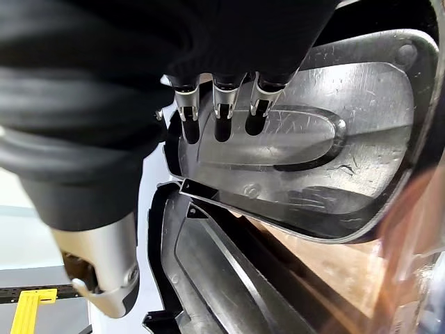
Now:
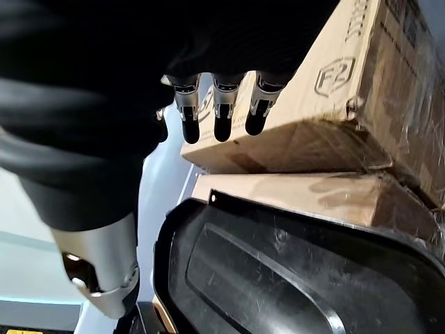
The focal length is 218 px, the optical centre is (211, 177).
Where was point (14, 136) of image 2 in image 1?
on the gripper
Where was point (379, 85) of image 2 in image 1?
out of view
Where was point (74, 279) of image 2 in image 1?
on the gripper
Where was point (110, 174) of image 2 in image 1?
on the gripper
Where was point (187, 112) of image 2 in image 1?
on the gripper
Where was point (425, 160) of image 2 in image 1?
out of view
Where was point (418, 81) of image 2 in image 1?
out of view
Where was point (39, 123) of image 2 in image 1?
on the gripper
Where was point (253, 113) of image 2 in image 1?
on the gripper
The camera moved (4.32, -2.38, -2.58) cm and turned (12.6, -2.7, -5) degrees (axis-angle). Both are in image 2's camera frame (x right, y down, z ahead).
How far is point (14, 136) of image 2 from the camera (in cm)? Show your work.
Same point in image 1: it moves with the camera, so can't triangulate
Depth ≈ 5.0 cm
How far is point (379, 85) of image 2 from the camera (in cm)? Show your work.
Same point in image 1: out of view, so can't triangulate
Depth ≈ 21.3 cm
